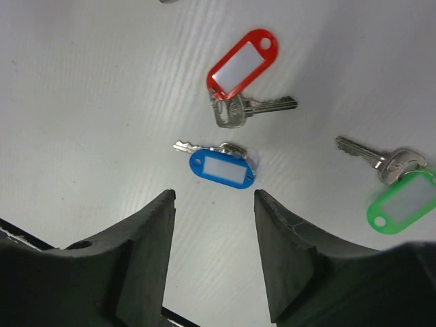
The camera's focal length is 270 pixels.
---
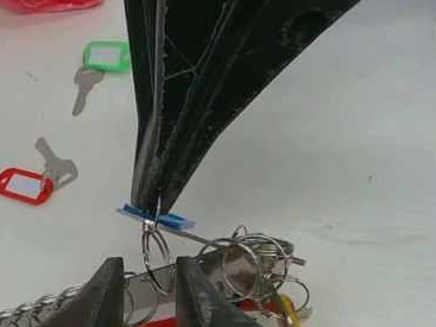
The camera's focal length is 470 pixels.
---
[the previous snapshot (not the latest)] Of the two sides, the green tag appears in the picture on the right.
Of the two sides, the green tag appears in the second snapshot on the left.
